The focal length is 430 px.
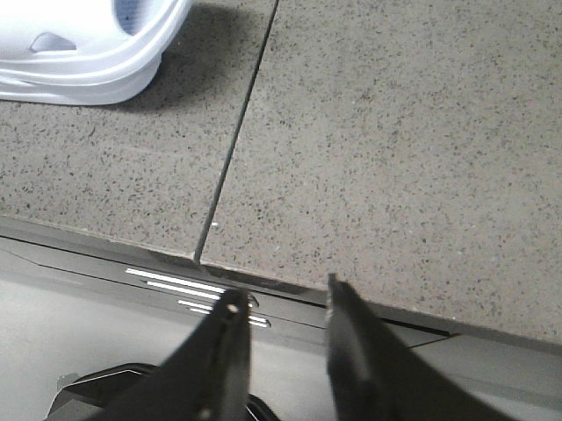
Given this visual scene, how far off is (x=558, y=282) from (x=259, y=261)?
0.18 metres

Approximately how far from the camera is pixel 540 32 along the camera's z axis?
0.33 meters

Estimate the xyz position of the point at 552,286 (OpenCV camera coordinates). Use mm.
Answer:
(164, 51, 260)

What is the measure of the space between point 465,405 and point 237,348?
0.157 feet

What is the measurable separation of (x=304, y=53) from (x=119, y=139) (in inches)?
6.00

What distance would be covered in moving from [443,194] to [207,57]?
0.662ft

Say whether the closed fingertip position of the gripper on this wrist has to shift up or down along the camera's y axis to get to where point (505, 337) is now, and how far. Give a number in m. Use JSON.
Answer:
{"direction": "down", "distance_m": 0.049}

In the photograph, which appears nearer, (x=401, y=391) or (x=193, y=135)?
(x=401, y=391)

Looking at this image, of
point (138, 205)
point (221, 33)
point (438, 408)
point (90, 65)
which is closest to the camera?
point (438, 408)

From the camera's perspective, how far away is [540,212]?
278mm

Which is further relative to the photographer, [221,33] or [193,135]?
[221,33]

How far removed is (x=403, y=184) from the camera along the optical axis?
28.9 centimetres

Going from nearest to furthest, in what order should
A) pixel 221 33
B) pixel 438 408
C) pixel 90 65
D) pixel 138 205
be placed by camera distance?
pixel 438 408 → pixel 90 65 → pixel 138 205 → pixel 221 33

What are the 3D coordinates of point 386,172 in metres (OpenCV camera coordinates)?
(0.074, -0.019, 0.293)

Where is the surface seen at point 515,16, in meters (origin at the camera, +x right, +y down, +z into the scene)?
(0.186, -0.144, 0.341)

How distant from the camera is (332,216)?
0.28m

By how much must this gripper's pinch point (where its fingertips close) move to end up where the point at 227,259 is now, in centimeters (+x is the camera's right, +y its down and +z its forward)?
(-3.5, 0.6, 15.9)

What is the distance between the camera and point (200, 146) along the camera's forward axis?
30.8 centimetres

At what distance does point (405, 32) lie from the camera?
0.34 metres

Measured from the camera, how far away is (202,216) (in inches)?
11.31

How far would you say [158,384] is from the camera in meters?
0.07

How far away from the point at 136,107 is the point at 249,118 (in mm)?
85

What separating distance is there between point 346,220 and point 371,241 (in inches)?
0.81

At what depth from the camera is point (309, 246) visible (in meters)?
0.28

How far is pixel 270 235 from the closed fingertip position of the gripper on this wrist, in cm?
16.4

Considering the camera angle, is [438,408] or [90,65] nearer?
[438,408]

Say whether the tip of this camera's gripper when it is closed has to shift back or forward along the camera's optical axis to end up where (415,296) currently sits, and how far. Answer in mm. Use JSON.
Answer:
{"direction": "forward", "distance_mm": 145}
